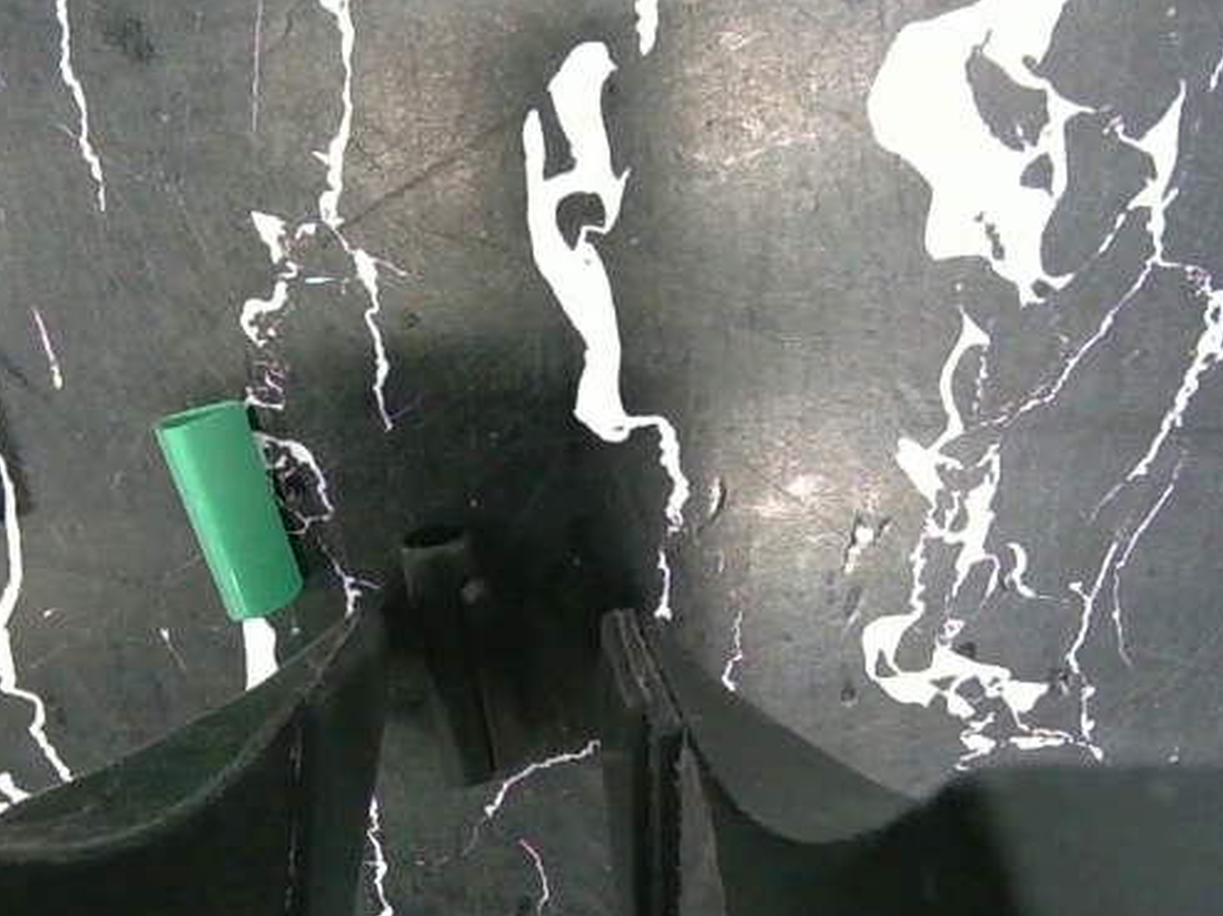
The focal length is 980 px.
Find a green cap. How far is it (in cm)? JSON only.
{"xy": [209, 445], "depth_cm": 13.3}
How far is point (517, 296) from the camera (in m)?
0.135
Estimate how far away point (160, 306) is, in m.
0.136
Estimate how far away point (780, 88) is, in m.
0.124
